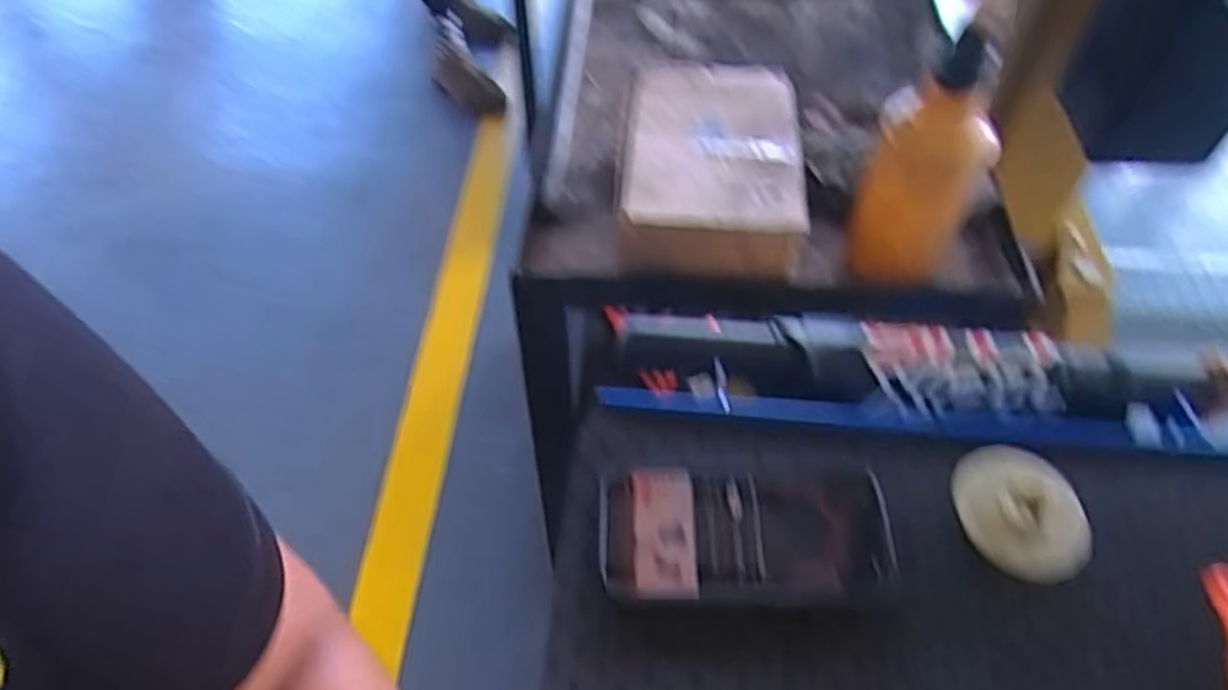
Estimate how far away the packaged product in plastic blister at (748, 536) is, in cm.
42.4
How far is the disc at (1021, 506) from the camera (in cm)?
42.5
